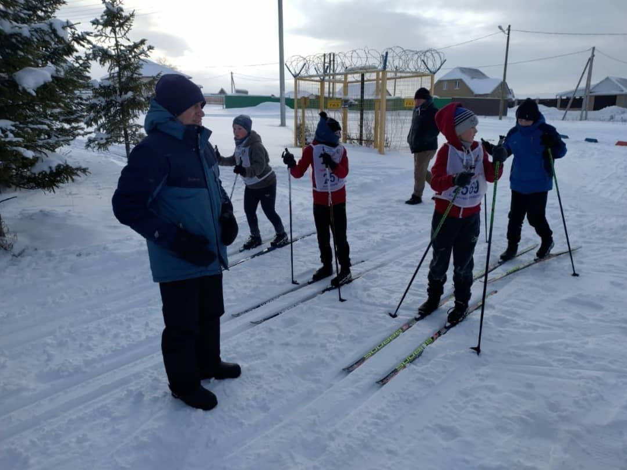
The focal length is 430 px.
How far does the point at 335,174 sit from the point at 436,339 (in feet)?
6.23

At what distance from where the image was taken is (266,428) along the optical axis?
8.67ft

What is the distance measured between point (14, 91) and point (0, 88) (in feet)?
0.43

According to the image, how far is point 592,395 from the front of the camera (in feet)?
9.35

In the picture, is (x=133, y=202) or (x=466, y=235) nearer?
(x=133, y=202)

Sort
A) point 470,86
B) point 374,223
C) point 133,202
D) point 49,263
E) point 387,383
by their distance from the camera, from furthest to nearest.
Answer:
point 470,86 > point 374,223 > point 49,263 > point 387,383 > point 133,202

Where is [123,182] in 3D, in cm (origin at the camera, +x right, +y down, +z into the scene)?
(-101, -28, 229)

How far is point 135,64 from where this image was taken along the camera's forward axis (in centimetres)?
892

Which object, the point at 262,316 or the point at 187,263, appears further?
the point at 262,316

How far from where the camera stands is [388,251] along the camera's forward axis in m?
5.72

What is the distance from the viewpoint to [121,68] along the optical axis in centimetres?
883

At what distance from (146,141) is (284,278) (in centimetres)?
279

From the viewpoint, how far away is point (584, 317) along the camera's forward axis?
389 cm

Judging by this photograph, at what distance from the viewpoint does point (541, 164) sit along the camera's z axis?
489 centimetres

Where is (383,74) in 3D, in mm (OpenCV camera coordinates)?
(2142, -4880, 13069)

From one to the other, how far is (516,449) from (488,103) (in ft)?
170

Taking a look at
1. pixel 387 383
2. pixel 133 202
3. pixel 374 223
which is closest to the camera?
pixel 133 202

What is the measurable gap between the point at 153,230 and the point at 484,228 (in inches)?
218

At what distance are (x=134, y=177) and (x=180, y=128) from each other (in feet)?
1.34

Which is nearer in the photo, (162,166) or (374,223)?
(162,166)

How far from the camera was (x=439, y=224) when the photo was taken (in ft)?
12.3

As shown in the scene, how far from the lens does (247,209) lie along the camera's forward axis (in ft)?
19.3

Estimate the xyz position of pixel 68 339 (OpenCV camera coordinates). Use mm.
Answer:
(-2056, 881, 3605)
